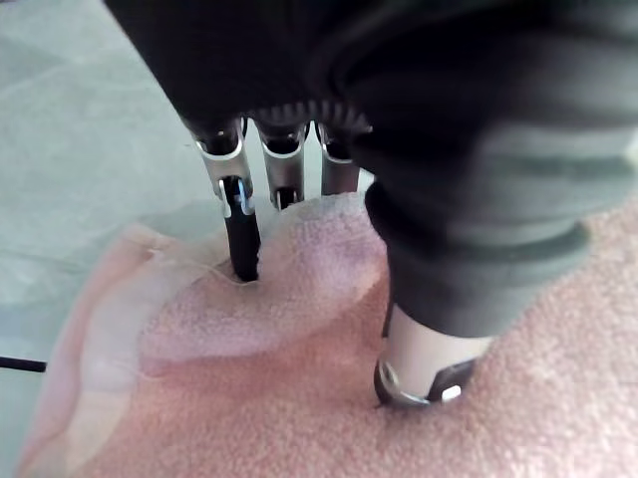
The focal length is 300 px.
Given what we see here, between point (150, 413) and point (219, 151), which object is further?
point (150, 413)

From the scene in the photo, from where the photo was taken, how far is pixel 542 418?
10.1cm

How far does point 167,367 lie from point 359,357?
8.7 cm

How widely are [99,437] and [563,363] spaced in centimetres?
18.4

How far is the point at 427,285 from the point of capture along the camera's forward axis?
0.225 ft

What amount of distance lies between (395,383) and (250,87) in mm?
95

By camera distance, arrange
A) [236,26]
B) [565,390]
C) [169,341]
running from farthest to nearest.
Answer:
[169,341]
[565,390]
[236,26]

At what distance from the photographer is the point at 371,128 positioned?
6.5 centimetres

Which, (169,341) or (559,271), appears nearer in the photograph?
(559,271)

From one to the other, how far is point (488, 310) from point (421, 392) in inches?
1.73

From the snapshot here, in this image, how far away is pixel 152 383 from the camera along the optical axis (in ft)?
0.445

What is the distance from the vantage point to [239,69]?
0.063 m

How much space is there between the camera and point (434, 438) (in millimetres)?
98

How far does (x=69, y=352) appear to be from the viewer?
15.1 cm

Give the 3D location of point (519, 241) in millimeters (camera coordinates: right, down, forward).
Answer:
(37, -2, 58)

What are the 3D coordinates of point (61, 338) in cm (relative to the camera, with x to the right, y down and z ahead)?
(-13.7, 4.5, 15.6)

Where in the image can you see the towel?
(249, 398)

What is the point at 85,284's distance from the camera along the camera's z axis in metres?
0.176
